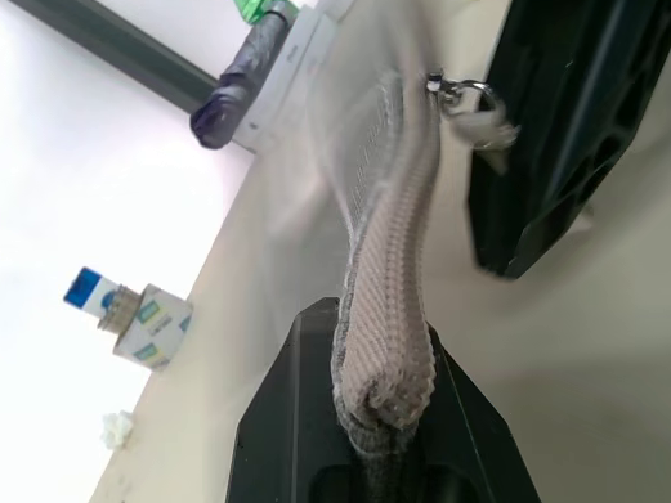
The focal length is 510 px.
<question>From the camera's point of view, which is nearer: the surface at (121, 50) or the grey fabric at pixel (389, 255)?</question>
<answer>the grey fabric at pixel (389, 255)</answer>
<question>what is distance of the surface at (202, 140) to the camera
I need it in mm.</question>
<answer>622mm</answer>
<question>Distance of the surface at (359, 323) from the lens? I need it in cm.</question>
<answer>6.4cm</answer>
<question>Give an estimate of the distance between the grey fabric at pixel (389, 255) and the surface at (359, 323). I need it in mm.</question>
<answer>11mm</answer>
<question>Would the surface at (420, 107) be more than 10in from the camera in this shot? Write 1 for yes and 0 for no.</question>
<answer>0</answer>
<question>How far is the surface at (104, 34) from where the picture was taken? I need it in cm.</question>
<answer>87.5cm</answer>
